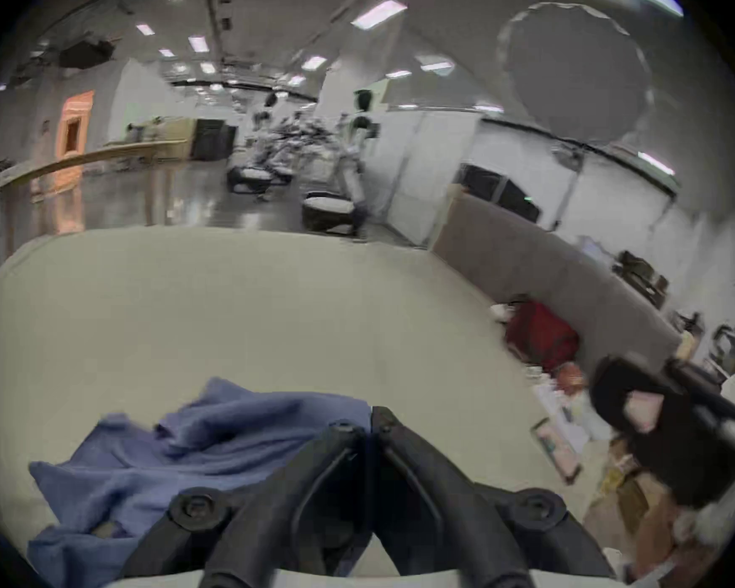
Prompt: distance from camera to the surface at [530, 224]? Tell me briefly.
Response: From where the picture was taken, the surface at [530, 224] is about 74.4 centimetres away.

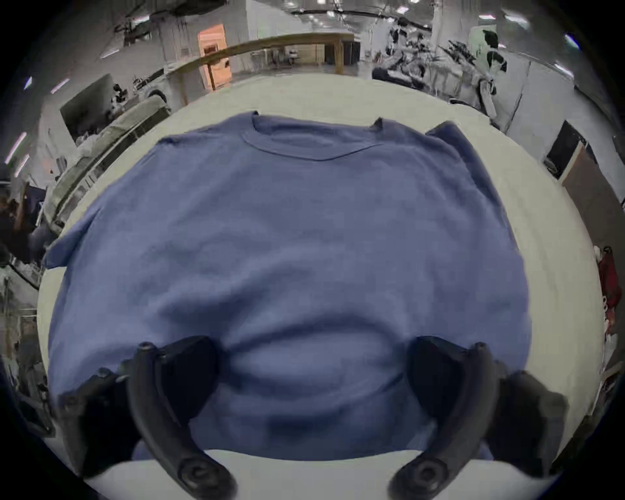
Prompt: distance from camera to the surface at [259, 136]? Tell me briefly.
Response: From where the picture was taken, the surface at [259, 136] is about 19.2 centimetres away.

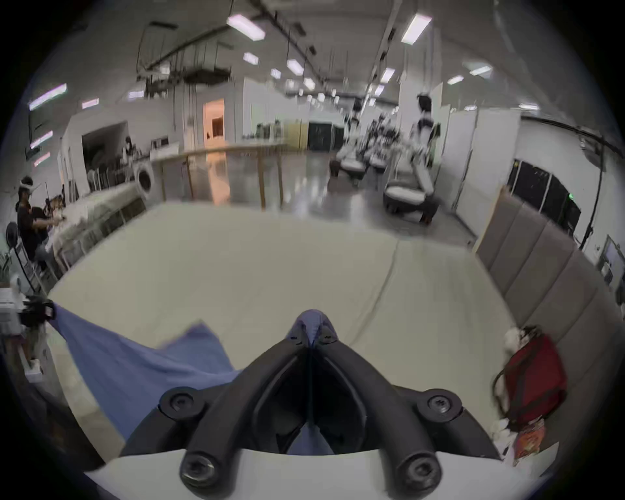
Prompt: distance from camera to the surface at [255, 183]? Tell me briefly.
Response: From where the picture was taken, the surface at [255, 183] is about 331.1 centimetres away.

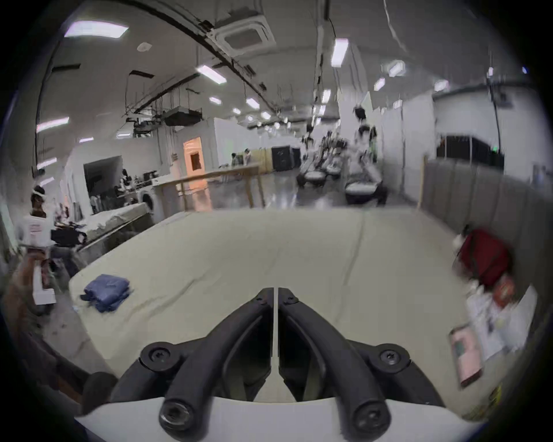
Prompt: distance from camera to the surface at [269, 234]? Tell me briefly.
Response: From where the picture was taken, the surface at [269, 234] is about 76.8 centimetres away.

